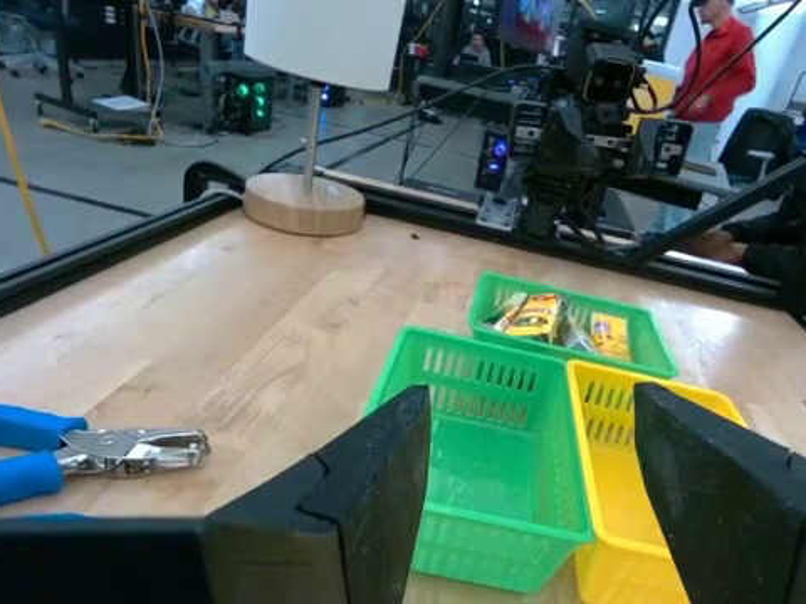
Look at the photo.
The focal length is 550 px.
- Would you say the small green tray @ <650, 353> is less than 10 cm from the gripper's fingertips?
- No.
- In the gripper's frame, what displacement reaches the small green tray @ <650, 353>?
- 122 mm right, 120 mm down, 288 mm forward.
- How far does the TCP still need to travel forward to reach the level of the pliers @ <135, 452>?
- 133 mm.
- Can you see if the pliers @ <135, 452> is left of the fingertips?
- Yes.
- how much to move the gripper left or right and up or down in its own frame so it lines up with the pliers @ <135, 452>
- 183 mm left, 104 mm down.
